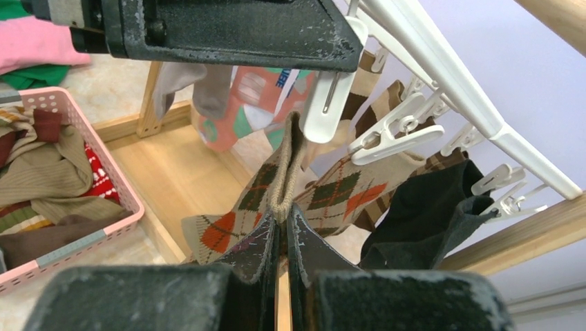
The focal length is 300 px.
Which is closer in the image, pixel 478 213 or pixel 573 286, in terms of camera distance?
pixel 478 213

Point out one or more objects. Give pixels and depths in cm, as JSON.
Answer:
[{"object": "black sock", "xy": [428, 214], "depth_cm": 35.5}, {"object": "argyle sock", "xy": [332, 194], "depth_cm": 22.9}, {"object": "patterned sock", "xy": [242, 103], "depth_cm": 46.8}, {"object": "white clip", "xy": [331, 93], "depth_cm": 12.7}]

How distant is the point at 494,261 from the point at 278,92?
0.332m

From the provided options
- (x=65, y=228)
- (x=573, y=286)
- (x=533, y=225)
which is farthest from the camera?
(x=573, y=286)

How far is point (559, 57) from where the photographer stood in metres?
0.468

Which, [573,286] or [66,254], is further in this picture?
[573,286]

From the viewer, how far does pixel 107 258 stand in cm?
48.1

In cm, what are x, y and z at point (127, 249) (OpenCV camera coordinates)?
(-28.1, 14.0, 50.3)

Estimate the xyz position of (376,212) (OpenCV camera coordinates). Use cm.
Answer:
(13.3, 7.1, 47.5)

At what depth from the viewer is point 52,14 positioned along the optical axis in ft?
0.231

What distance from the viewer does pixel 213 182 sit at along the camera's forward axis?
650 mm

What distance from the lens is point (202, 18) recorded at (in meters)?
0.094

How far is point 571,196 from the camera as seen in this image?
24.1 centimetres

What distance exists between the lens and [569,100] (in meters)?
0.478

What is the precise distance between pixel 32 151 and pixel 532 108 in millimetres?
846

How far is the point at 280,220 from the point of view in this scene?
0.120 meters

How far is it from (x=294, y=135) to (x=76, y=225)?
1.440ft

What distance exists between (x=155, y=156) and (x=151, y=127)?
6.2cm
